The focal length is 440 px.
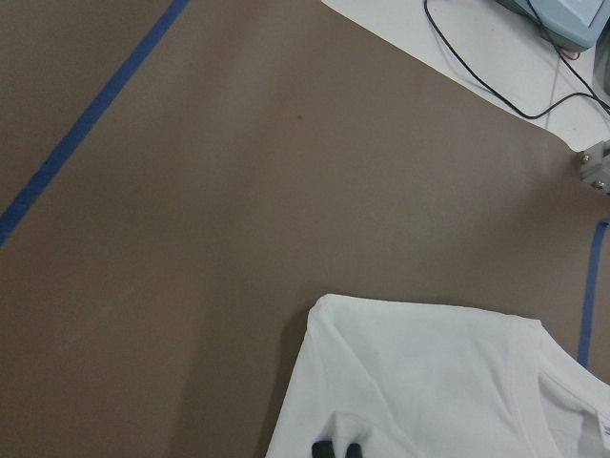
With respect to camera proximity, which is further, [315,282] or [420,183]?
[420,183]

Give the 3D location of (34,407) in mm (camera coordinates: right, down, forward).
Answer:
(-141, 92, 229)

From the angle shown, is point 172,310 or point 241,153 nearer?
point 172,310

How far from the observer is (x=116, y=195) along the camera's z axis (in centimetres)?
27.8

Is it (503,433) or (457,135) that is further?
(457,135)

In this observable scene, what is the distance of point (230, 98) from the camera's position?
0.32 metres

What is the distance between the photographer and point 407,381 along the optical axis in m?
0.29

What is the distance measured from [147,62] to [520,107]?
1.529ft

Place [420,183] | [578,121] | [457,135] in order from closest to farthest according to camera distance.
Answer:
[420,183], [457,135], [578,121]

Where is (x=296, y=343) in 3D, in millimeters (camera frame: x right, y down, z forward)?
(-5, 71, 281)

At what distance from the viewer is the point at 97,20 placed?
31.3cm

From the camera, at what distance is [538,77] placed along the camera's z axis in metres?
0.60

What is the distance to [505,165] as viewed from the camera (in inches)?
15.13

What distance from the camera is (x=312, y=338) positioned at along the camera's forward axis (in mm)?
276

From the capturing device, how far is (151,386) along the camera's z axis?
248 mm

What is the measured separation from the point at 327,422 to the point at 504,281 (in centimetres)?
18.2

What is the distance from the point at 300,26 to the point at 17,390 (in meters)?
0.32

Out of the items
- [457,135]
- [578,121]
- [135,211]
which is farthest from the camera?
[578,121]

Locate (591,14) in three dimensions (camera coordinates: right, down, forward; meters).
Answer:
(0.405, -0.307, 0.623)

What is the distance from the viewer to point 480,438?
0.973ft

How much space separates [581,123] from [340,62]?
410 mm

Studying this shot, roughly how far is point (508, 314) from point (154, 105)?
0.30m

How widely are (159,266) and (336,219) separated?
12.5 centimetres
